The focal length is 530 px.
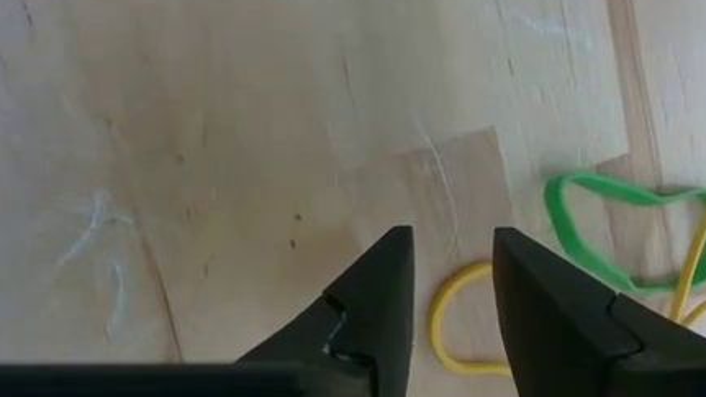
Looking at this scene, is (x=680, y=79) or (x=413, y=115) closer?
(x=413, y=115)

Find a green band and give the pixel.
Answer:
[624, 227]

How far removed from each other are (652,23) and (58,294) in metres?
0.168

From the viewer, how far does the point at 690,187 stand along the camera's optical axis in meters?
0.159

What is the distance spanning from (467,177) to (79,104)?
0.293 ft

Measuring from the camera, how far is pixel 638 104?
149 mm

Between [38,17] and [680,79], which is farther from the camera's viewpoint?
[680,79]

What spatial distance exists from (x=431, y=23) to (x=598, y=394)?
0.095 meters

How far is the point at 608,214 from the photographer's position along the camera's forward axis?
151mm

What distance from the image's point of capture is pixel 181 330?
12.5 centimetres

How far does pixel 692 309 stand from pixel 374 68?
5.23 inches

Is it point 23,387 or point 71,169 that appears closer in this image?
point 23,387

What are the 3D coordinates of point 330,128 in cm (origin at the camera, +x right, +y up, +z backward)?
(-0.5, 1.6, -12.6)

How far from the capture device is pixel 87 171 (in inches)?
4.51

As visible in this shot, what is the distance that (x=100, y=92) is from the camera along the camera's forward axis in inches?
4.44

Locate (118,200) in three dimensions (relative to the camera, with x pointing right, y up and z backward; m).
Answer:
(-0.048, 0.000, -0.117)

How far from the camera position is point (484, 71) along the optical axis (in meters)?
0.134

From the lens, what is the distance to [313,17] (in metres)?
0.121
